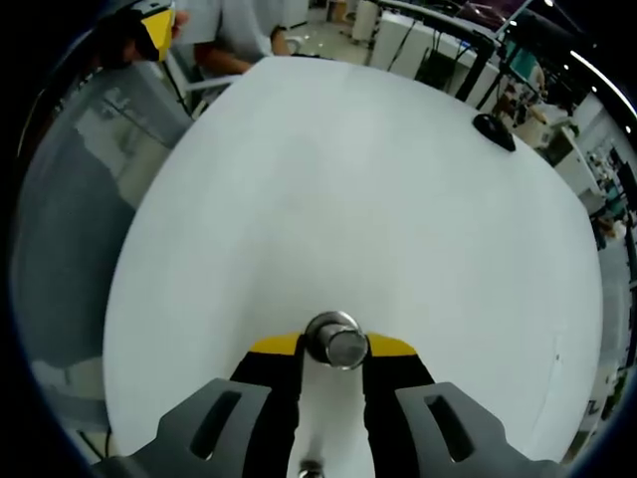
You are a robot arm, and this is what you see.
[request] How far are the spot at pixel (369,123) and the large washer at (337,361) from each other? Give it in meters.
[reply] That's roughly 0.244 meters.
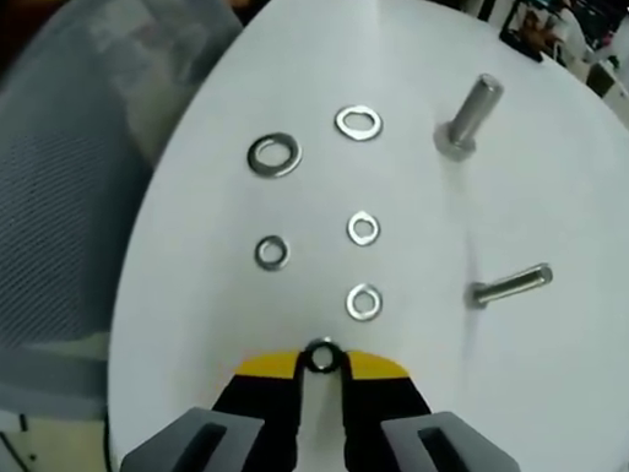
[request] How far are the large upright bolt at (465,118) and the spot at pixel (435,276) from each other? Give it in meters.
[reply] That's roughly 0.107 meters.
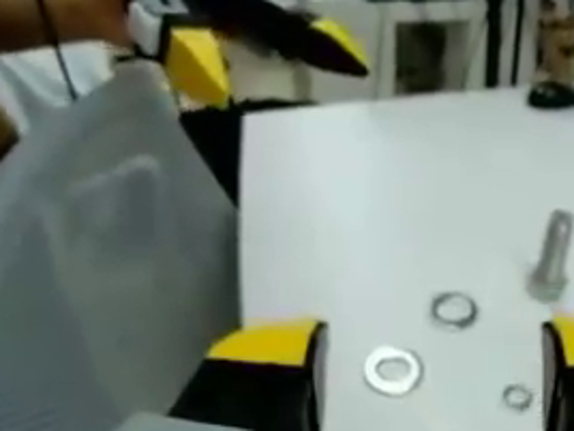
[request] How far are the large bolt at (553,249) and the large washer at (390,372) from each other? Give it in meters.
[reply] That's roughly 0.137 meters.
